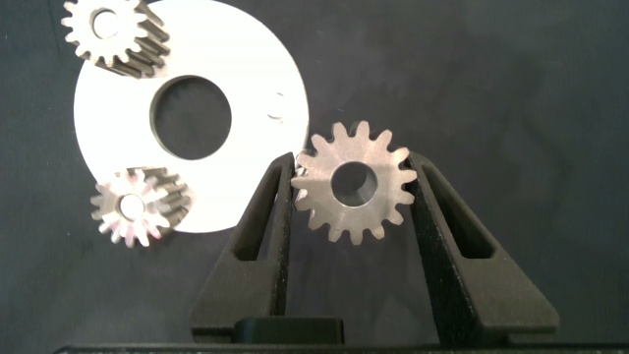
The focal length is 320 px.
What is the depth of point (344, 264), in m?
0.207
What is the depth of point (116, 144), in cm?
19.0
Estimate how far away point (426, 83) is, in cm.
19.6
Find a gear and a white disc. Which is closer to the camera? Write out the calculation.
Gear: at (355, 211), depth ≈ 10.3 cm
White disc: at (228, 50), depth ≈ 18.5 cm
Compare the depths: 10.3 < 18.5
Closer to the camera: gear
